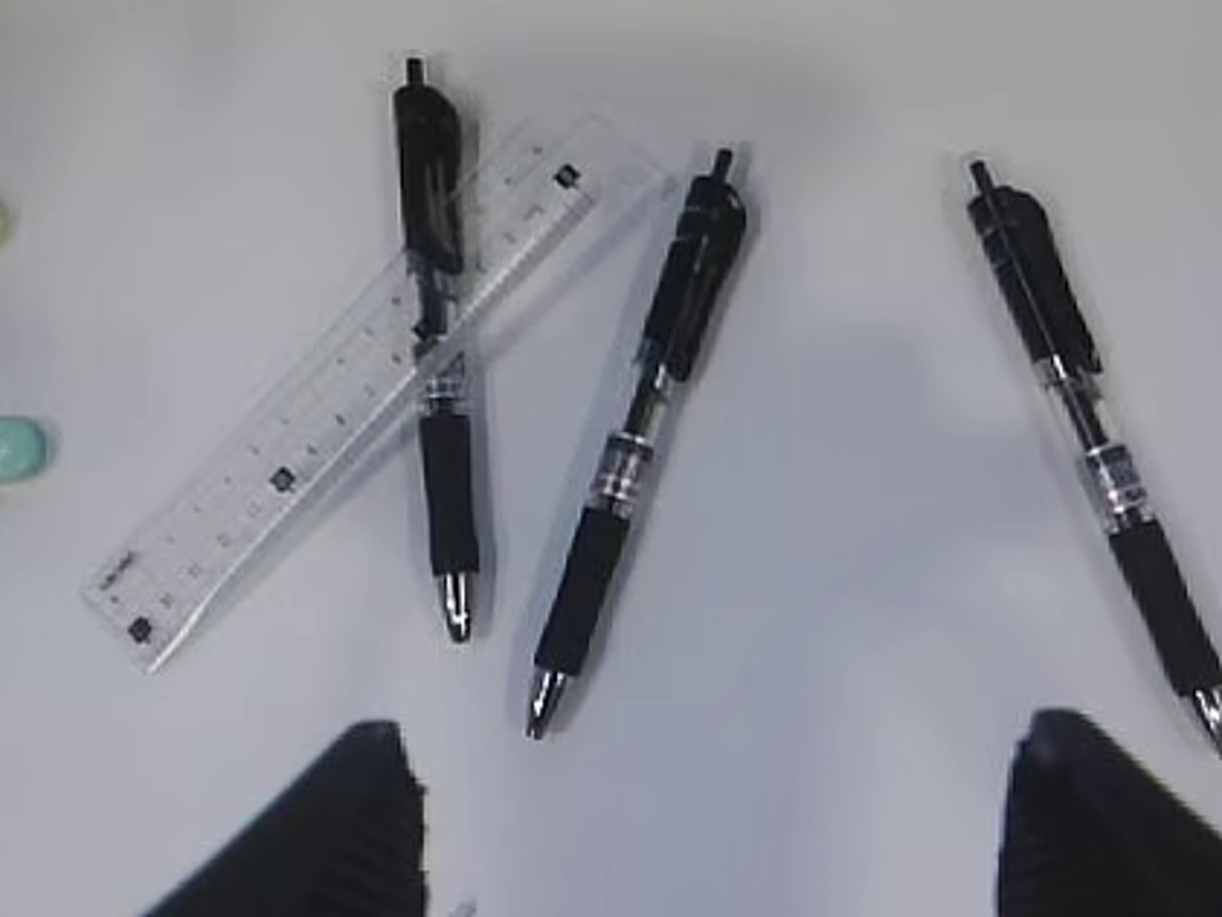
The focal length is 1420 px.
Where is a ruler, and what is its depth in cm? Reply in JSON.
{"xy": [312, 433], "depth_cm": 34.5}
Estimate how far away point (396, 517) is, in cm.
34.5
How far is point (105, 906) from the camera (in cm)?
33.5
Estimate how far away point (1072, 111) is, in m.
0.345
